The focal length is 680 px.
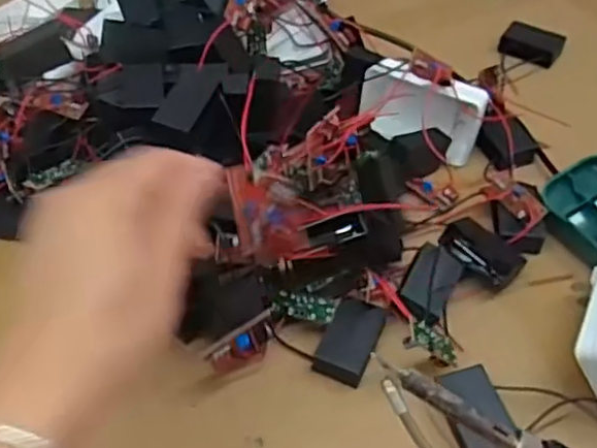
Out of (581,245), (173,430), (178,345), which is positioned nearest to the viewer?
(173,430)

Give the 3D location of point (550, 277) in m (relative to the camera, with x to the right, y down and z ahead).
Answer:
(0.162, 0.034, 0.447)

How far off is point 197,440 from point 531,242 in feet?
0.816

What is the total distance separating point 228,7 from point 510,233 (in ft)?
0.870

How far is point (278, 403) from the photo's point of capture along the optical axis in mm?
382

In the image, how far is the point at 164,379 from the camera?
0.389 meters

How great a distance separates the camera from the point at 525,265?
0.452 metres

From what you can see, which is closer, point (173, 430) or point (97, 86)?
point (173, 430)

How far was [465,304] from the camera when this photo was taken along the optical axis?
42.9cm

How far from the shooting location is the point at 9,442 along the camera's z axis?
0.211 metres

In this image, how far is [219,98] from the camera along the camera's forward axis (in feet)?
1.506

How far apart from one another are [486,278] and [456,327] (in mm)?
40

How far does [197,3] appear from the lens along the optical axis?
0.526 m

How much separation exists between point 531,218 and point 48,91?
0.349 m

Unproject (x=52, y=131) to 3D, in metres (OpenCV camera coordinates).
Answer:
(-0.182, -0.068, 0.490)

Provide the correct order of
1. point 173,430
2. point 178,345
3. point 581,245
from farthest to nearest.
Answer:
point 581,245 > point 178,345 > point 173,430

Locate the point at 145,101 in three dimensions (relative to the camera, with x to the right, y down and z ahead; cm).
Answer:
(-10.2, -8.2, 44.9)

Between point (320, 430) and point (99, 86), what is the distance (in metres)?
0.287

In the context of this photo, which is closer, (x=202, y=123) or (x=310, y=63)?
(x=202, y=123)

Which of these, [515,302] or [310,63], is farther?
[310,63]

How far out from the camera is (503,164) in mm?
505

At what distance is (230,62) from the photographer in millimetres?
511

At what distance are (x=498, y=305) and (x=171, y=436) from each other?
0.694 ft
